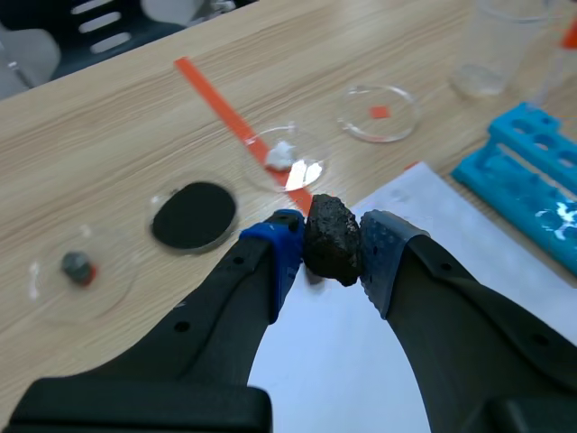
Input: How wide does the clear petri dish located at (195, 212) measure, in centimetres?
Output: 8.8 cm.
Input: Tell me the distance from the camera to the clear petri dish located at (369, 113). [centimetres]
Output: 41.1 cm.
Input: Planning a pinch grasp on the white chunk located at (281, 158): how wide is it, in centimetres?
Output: 2.7 cm.
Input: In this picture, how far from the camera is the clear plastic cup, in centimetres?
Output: 37.6 cm.
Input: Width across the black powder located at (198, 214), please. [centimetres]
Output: 7.7 cm.
